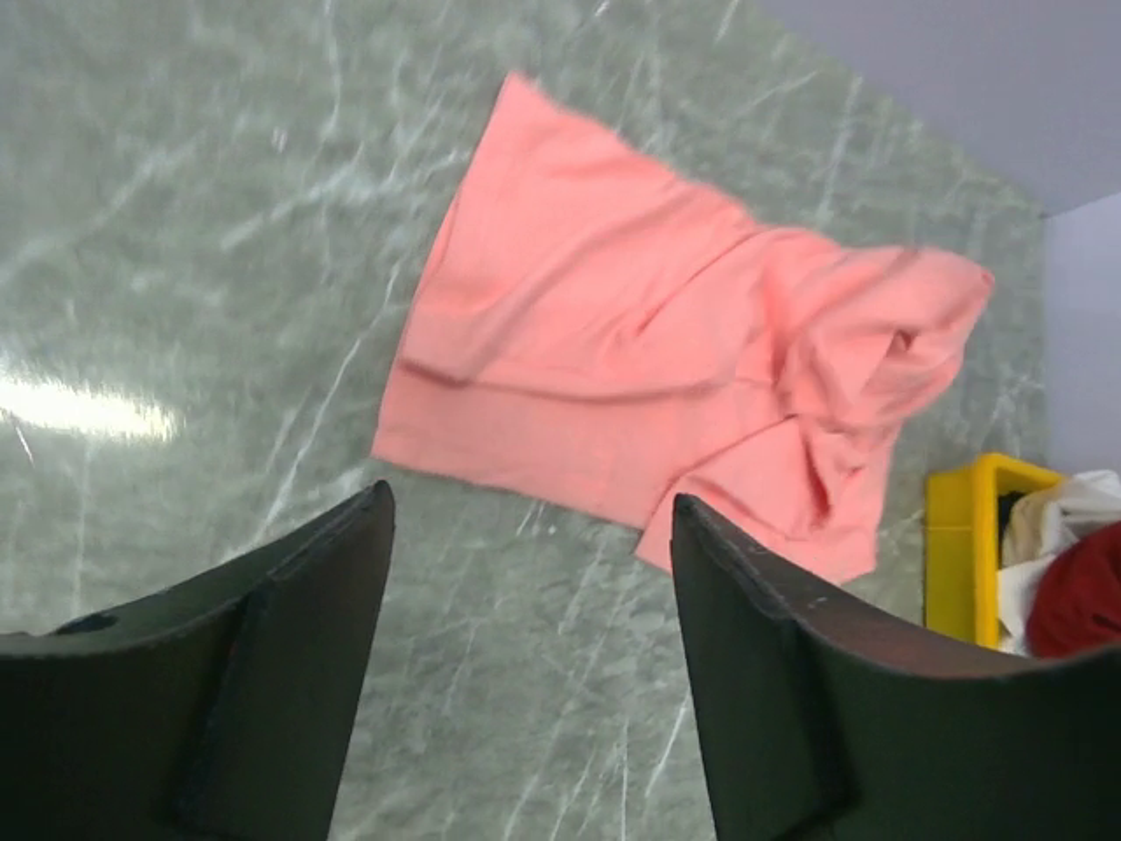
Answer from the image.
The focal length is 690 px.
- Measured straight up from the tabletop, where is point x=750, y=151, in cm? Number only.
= 0.0
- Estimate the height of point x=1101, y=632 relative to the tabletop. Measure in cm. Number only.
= 12.0
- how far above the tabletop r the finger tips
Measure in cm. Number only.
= 22.1
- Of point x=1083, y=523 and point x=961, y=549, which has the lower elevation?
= point x=961, y=549
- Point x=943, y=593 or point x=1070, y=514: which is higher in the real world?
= point x=1070, y=514
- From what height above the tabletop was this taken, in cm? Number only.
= 35.3
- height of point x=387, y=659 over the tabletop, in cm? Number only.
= 0.0
